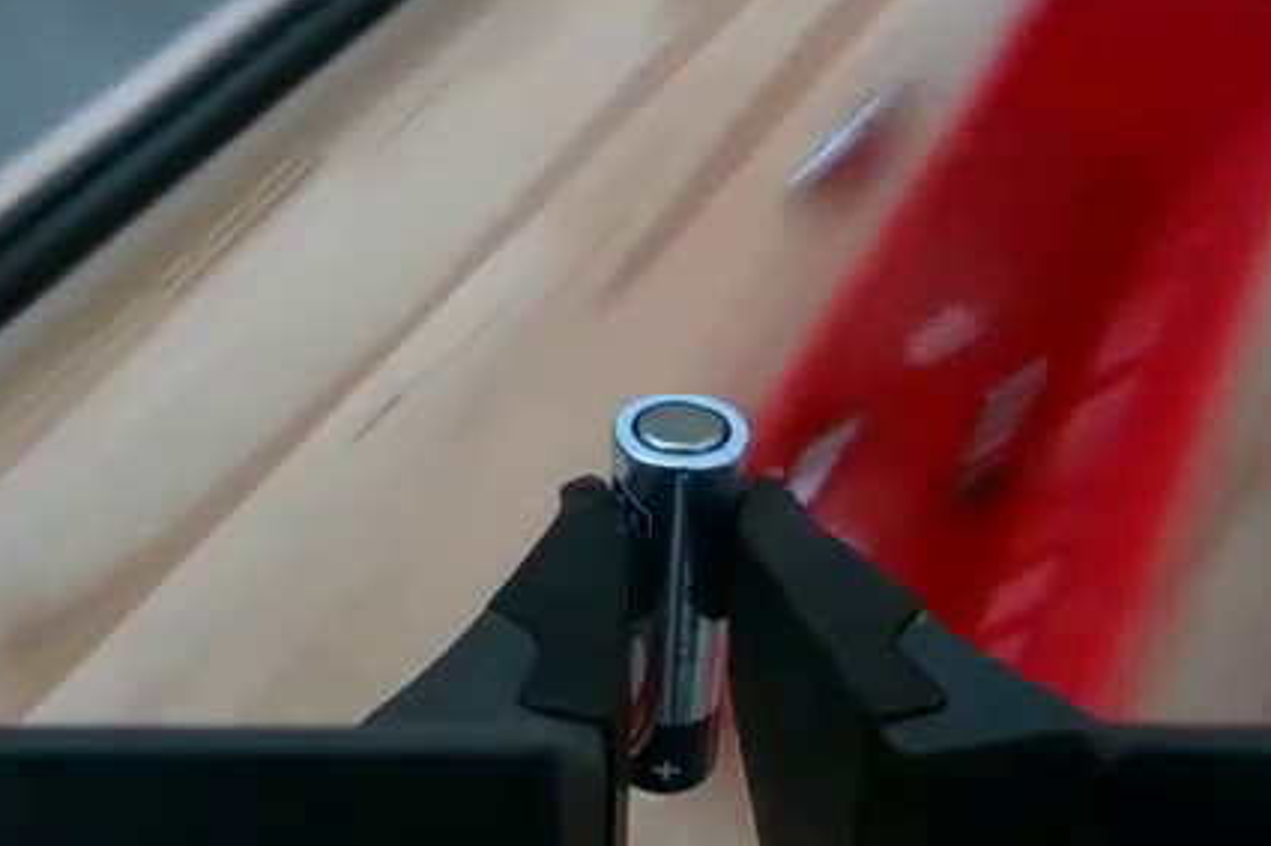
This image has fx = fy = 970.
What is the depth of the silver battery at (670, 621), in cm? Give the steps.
Actual size ≈ 4.4 cm
Edge pixels: (660, 791), (685, 394)
Size in pixels = sqrt((685 - 660)^2 + (791 - 394)^2) = 398 px
Distance from the camera = focal length * actual size / size in pixels = 970 * 4.4 / 398 = 10.7 cm
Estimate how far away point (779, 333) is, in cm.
34.9
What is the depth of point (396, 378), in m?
0.32
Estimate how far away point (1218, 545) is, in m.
0.35
